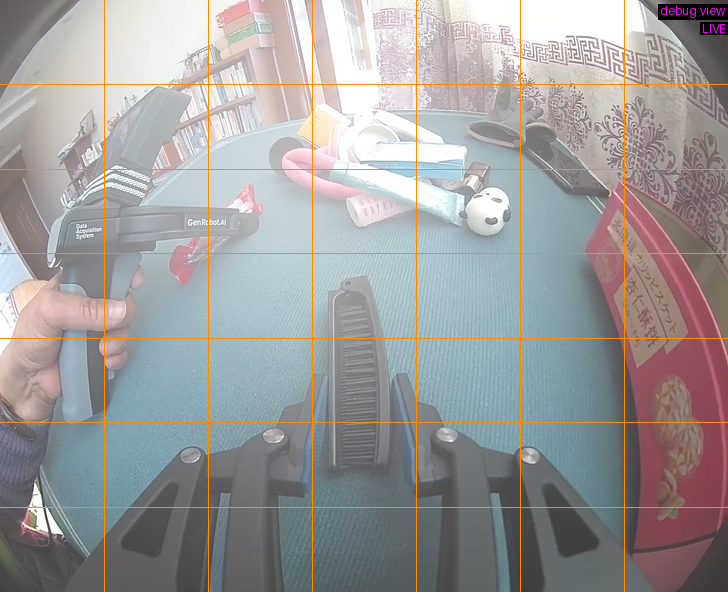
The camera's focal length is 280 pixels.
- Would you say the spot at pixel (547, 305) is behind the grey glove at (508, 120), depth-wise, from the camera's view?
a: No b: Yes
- a
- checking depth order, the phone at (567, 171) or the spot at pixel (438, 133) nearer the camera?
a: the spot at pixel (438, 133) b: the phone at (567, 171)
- b
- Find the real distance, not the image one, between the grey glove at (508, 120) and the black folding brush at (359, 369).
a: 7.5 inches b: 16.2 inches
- b
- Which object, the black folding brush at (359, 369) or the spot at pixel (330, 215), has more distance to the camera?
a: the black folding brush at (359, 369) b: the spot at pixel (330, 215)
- b
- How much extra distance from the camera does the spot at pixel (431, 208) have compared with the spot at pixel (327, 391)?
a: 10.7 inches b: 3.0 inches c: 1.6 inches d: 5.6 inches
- b
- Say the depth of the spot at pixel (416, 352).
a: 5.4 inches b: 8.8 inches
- a
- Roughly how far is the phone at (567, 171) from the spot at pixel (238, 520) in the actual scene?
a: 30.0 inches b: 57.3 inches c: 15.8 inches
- c
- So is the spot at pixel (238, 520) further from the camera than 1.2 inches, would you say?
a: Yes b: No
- a
